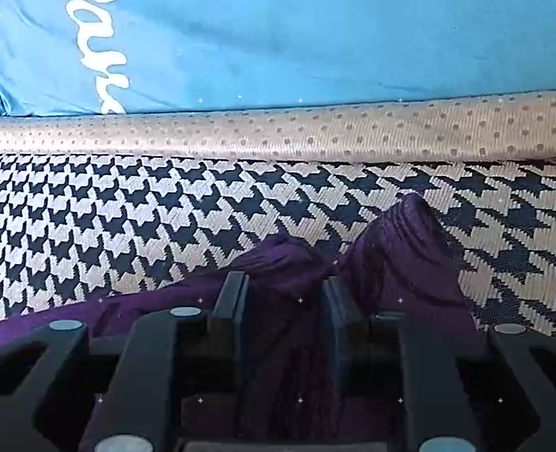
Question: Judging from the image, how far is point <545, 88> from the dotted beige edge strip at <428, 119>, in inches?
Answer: 2.3 in.

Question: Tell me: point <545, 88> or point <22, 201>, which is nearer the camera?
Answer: Point <545, 88>.

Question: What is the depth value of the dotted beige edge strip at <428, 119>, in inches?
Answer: 9.7 in.

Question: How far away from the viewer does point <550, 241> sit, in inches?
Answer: 7.3 in.

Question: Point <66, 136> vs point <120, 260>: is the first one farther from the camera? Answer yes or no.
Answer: Yes.

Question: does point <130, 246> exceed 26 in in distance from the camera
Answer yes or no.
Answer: No.

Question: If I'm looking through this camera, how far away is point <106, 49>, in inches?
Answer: 13.8 in.

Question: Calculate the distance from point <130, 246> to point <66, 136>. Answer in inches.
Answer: 5.6 in.

